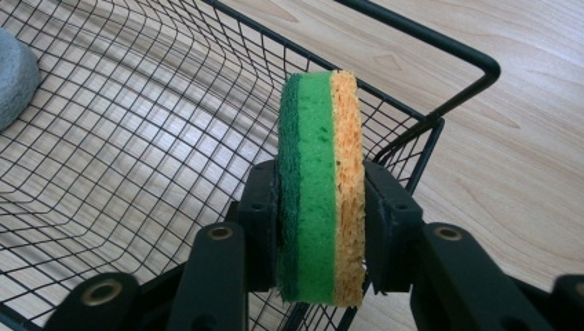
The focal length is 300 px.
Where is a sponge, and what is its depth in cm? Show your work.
Pixel: (321, 272)
Edge pixels: (281, 188), (362, 188)
Apparent span = 362 - 281 = 81 px
Real span ≈ 2.3 cm
Depth = focal length × real span / apparent span = 300 × 2.3 / 81 = 8.5 cm
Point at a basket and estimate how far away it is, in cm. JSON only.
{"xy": [141, 135], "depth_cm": 20.0}
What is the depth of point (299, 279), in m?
0.084
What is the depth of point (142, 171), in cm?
19.4
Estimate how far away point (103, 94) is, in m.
0.205
